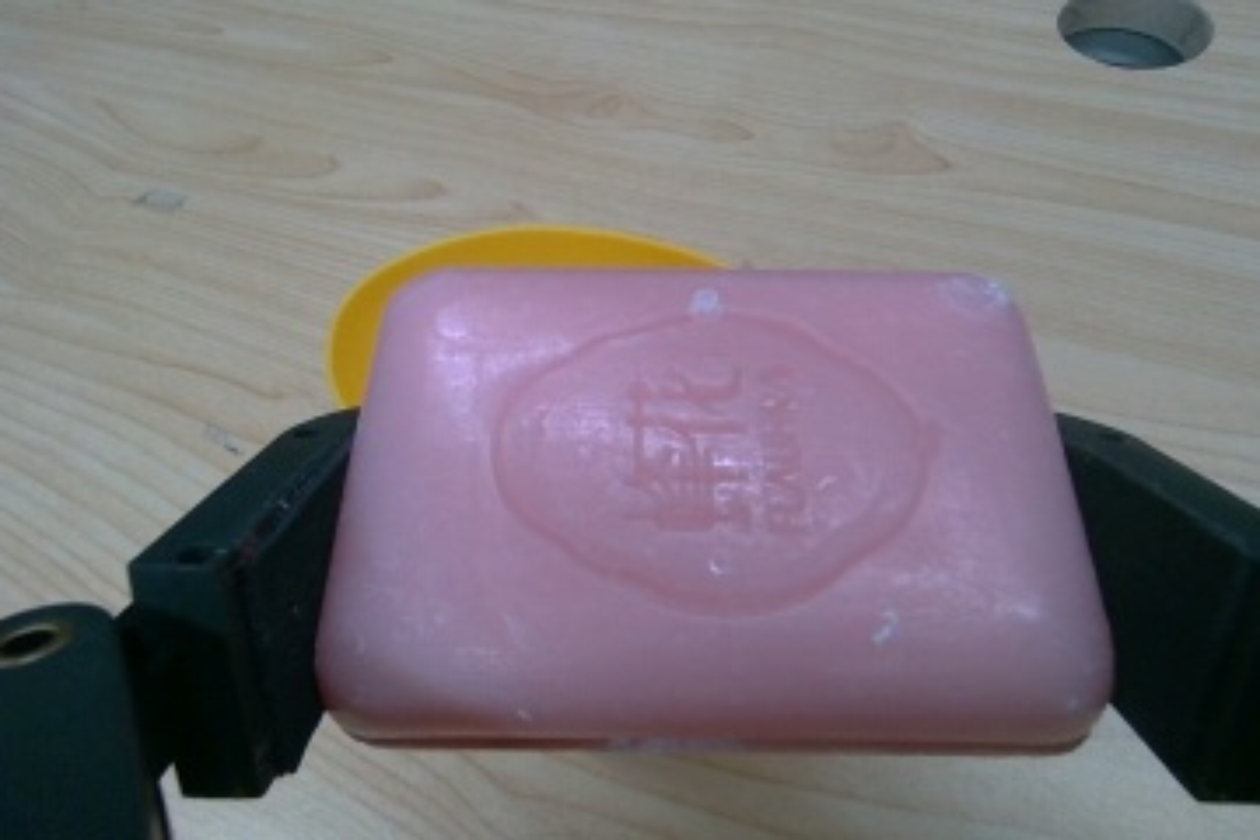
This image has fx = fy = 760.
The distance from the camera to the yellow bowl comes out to 7.1 inches.
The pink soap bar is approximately 1.9 inches in width.
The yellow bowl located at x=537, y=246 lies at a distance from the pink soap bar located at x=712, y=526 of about 4.9 inches.
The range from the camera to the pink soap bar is 2.8 inches.
